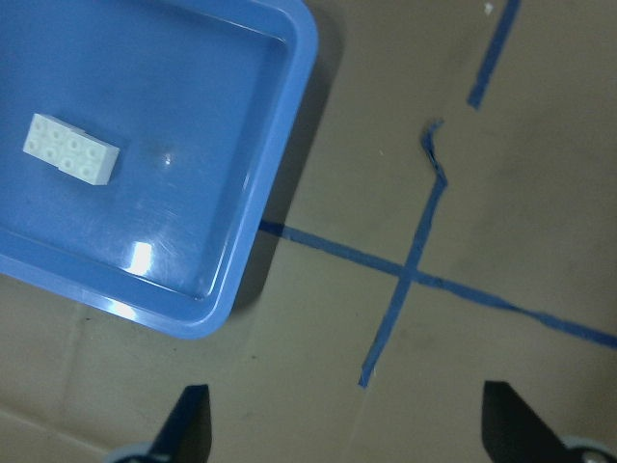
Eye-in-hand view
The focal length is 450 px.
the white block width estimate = 3.5 cm
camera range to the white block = 34.6 cm
